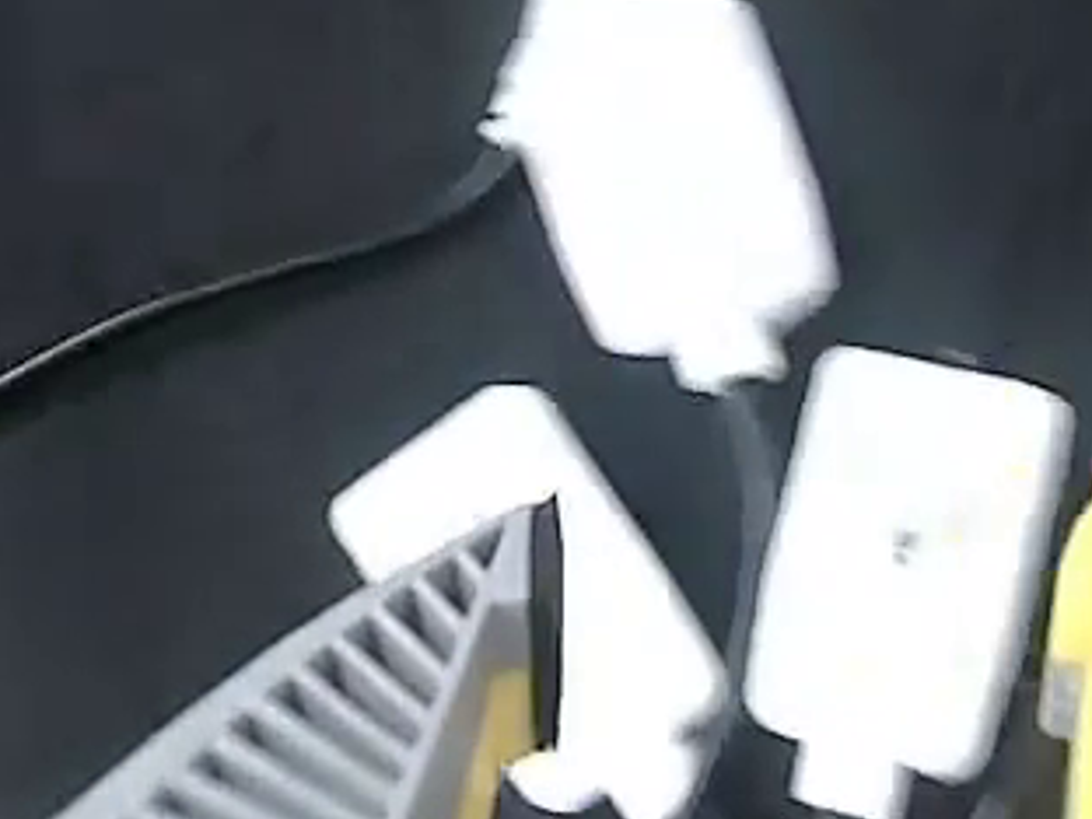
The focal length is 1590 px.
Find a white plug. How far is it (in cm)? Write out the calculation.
Pixel: (929, 467)
Endpoints: (850, 812), (947, 368)
Span in the image = sqrt((947 - 850)^2 + (812 - 368)^2) = 454 px
Physical span: about 5.5 cm
Depth = focal length * physical span / span in the image = 1590 * 5.5 / 454 = 19.3 cm
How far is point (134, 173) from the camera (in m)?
0.246
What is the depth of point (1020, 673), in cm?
20.4
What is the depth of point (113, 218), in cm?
24.4
